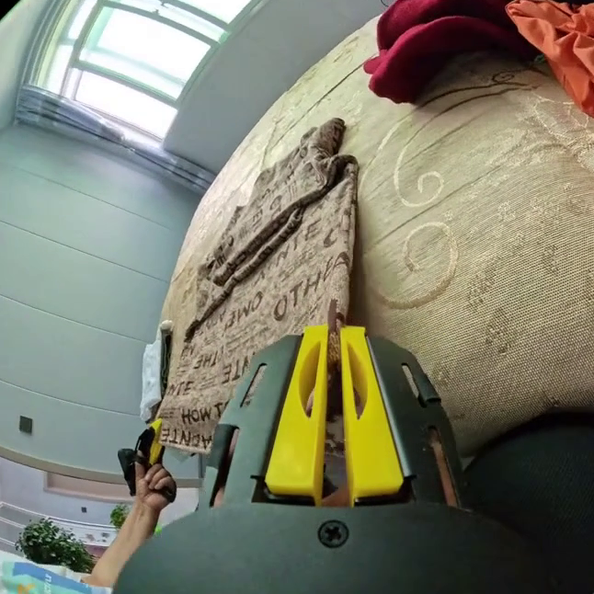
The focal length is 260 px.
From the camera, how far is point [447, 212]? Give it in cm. I'd say 25.3 cm.
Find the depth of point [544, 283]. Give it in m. I'd say 0.142 m.
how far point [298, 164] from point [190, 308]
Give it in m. My estimate is 0.771 m.
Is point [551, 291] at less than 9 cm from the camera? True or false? false
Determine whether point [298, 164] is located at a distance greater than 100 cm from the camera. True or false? false
